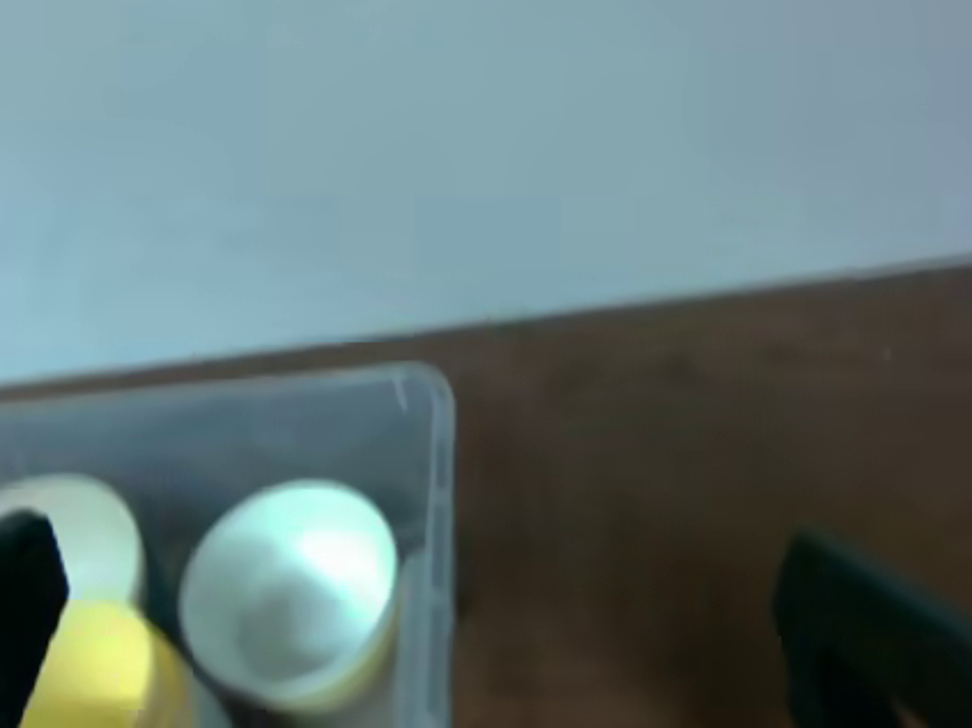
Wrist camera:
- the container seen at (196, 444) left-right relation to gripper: left
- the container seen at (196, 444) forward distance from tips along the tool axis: 29.8 cm
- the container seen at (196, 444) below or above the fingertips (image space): above
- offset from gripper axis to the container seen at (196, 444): 12.7 cm to the left; 18.5 cm down
